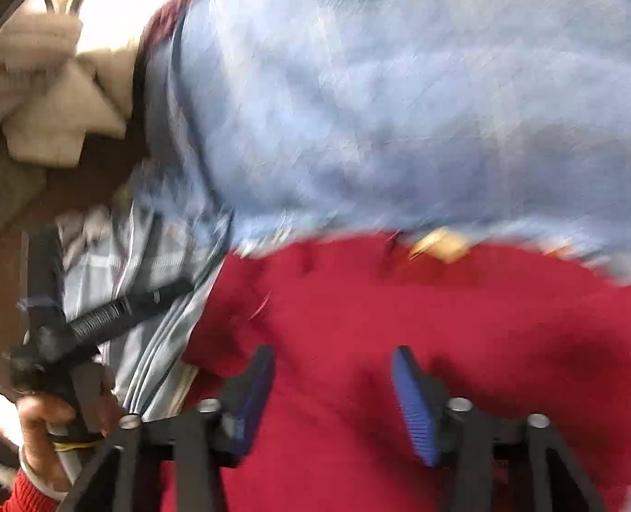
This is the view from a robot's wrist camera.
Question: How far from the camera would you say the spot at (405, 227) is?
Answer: Approximately 29.4 centimetres.

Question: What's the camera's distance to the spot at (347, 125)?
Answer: Approximately 26.9 centimetres.

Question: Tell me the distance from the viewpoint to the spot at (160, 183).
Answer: Approximately 44.4 centimetres.

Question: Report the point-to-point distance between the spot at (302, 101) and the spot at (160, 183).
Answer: Approximately 30.9 centimetres.

